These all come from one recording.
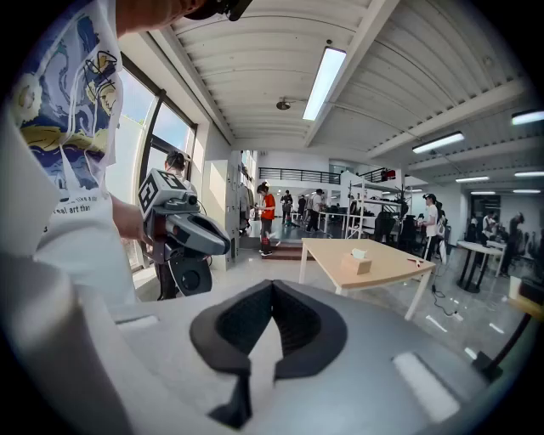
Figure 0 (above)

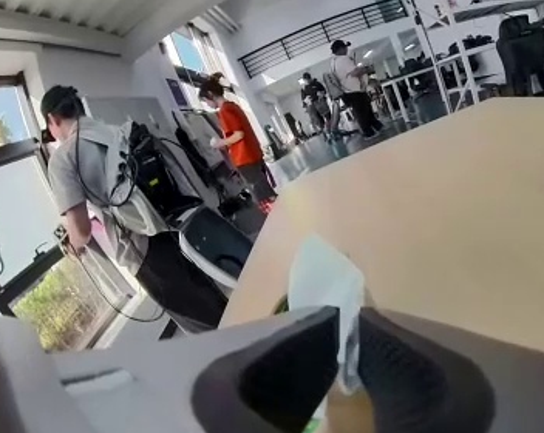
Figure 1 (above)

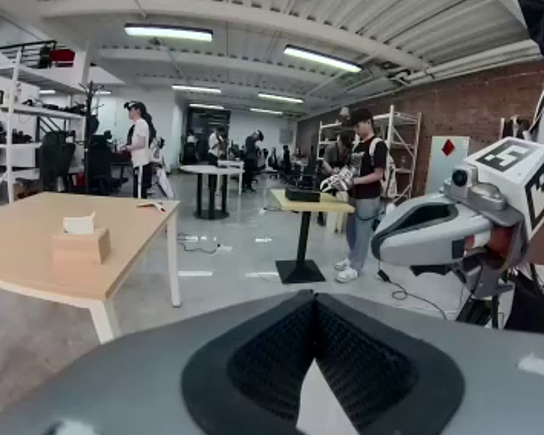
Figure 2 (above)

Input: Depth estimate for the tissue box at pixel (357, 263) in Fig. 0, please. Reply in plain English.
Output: The camera is separated from the tissue box at pixel (357, 263) in Fig. 0 by 0.65 m.
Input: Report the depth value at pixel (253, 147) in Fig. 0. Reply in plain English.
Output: The estimated depth of pixel (253, 147) in Fig. 0 from the camera is 3.01 m.
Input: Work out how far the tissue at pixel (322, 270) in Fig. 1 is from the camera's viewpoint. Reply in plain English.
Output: The distance from the camera to the tissue at pixel (322, 270) in Fig. 1 comes out to 0.14 m.
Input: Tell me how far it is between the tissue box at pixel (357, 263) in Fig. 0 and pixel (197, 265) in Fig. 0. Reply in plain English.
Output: A straight line from the tissue box at pixel (357, 263) in Fig. 0 to pixel (197, 265) in Fig. 0 would be 1.10 m long.
